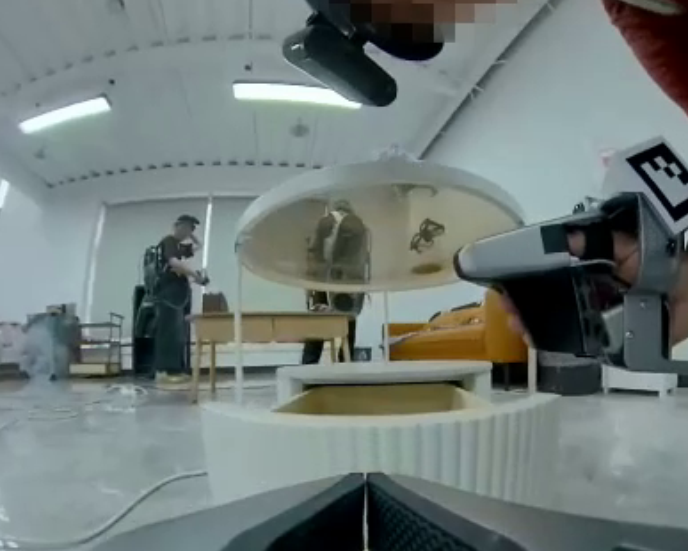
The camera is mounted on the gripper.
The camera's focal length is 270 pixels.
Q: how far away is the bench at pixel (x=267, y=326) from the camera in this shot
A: 1.33 metres.
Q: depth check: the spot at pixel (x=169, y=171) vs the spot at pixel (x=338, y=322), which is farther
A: The spot at pixel (x=169, y=171).
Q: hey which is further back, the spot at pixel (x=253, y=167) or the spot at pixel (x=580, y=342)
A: The spot at pixel (x=253, y=167).
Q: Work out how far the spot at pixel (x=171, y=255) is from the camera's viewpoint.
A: 2.31 metres.
